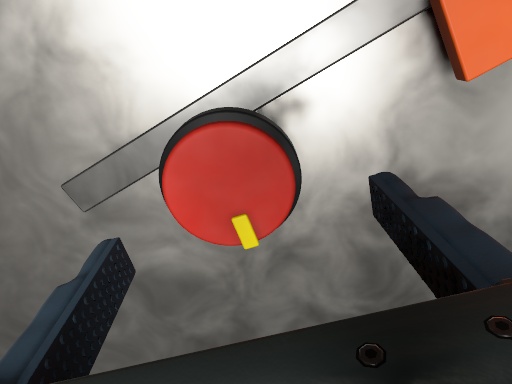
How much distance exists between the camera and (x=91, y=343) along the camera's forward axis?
0.114 m

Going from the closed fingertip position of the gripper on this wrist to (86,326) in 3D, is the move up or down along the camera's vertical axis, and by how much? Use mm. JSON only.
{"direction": "down", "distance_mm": 30}

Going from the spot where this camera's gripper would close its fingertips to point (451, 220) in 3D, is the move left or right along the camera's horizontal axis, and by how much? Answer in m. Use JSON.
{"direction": "right", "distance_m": 0.063}

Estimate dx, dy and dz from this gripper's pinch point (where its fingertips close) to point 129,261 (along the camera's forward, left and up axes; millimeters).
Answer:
(3, 53, -17)

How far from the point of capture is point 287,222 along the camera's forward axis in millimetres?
301

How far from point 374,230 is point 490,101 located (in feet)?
0.437

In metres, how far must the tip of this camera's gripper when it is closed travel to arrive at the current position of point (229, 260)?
0.175

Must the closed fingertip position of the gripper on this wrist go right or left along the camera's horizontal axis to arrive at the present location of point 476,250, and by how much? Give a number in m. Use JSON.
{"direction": "right", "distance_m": 0.061}

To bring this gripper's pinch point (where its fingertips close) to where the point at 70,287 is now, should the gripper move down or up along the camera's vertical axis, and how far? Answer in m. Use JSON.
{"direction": "down", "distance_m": 0.019}

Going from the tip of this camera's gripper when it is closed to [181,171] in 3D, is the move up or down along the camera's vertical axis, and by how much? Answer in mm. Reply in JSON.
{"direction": "up", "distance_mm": 30}

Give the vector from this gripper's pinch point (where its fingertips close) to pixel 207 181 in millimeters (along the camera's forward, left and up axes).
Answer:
(97, 31, 23)

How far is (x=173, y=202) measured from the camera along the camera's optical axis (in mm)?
257

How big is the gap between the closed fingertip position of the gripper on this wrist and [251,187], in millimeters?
101

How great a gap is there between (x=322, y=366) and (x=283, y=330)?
32.1cm

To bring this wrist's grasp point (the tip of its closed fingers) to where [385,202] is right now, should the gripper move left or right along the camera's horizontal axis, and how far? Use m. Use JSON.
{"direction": "right", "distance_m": 0.053}

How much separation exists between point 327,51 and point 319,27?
1.7cm

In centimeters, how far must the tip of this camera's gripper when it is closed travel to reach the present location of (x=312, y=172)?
14.3

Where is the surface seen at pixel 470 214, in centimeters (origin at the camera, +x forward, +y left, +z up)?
(29.6, -18.6, -2.0)

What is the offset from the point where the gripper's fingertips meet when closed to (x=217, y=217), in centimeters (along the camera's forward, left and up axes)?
(11.0, 2.5, -0.5)

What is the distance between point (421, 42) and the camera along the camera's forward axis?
0.241m
